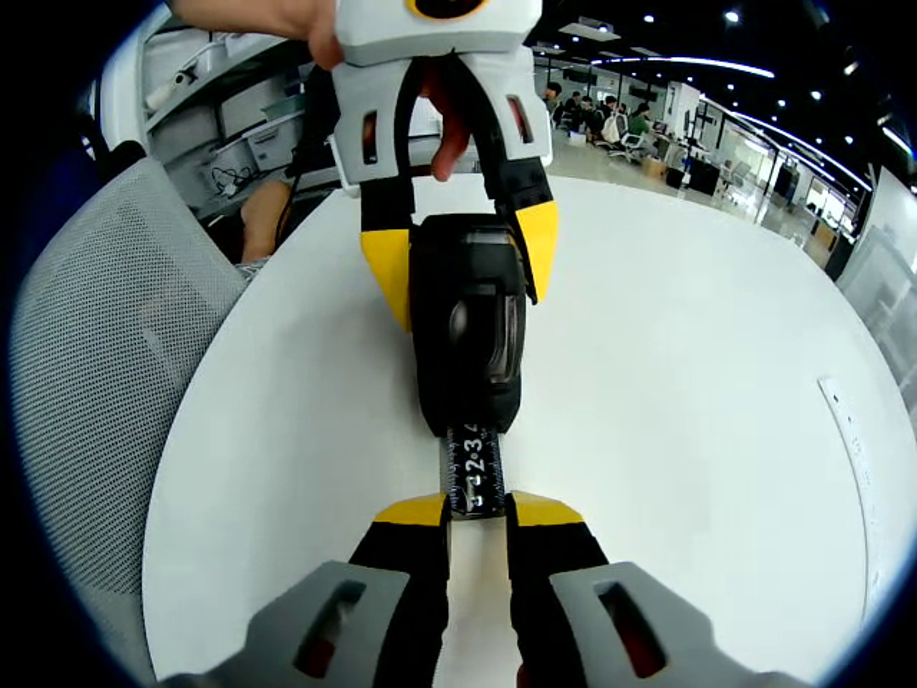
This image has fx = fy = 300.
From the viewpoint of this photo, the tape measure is 12.6 cm away.
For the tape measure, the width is 2.2 cm.
